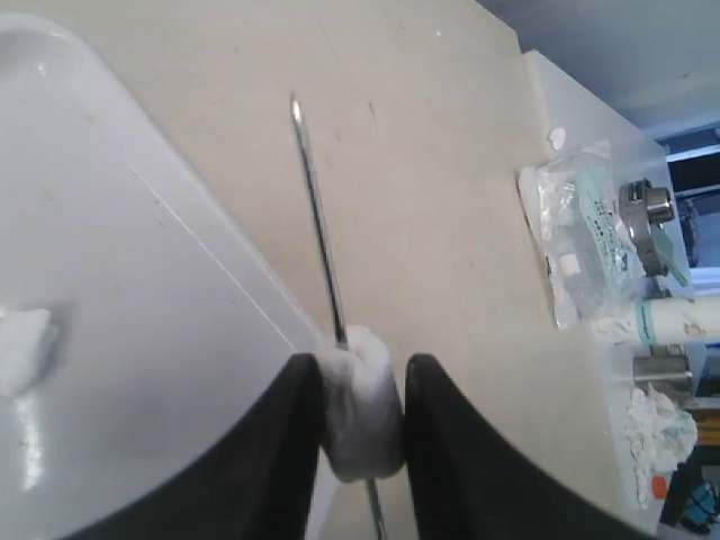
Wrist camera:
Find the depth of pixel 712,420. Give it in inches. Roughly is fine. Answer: Roughly 44 in
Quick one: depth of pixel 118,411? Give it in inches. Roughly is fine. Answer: Roughly 9 in
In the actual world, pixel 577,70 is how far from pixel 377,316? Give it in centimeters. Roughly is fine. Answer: Roughly 96 cm
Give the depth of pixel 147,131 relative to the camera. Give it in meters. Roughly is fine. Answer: Roughly 0.25 m
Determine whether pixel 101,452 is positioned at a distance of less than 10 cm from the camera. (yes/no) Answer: No
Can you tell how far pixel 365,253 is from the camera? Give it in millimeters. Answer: Roughly 387 mm
